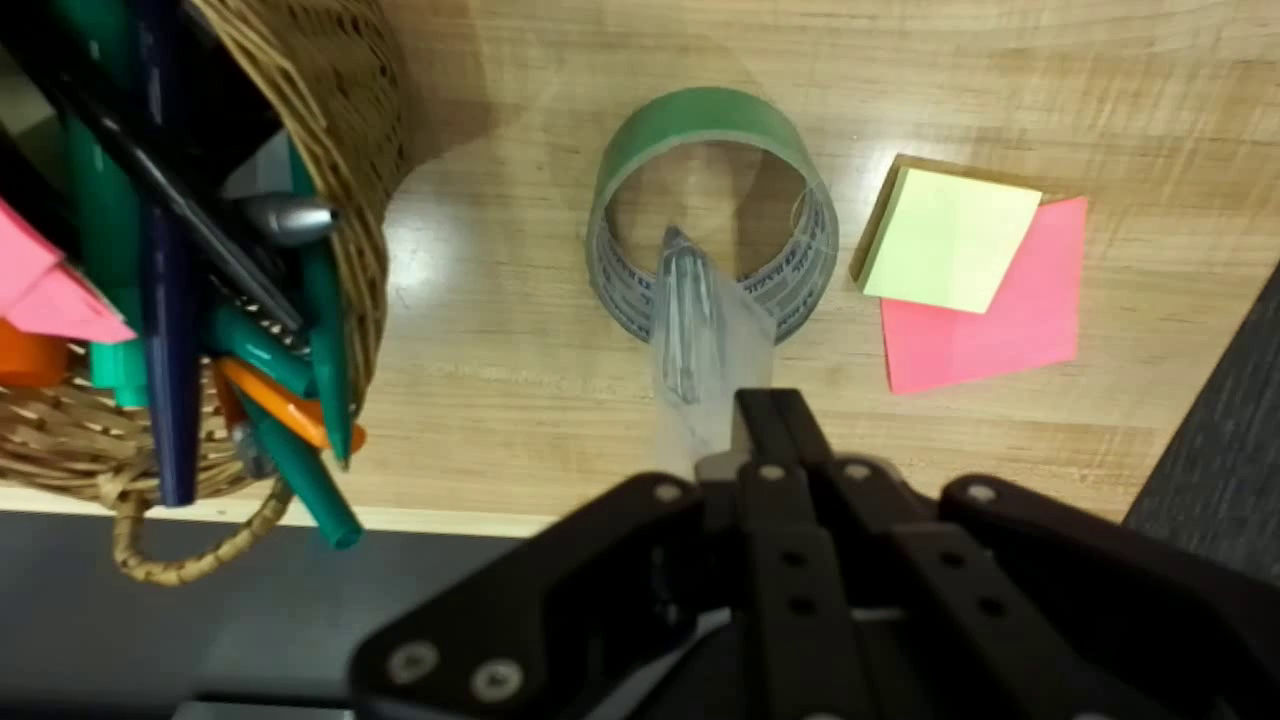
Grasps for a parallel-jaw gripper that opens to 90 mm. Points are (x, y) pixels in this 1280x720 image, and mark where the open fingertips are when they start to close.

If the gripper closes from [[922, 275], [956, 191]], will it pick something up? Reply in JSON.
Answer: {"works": false, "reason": "too_narrow"}

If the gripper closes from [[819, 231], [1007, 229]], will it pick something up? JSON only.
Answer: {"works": false, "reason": "finger_hits_object"}

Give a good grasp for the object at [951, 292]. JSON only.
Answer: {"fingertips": [[904, 318], [979, 137]]}

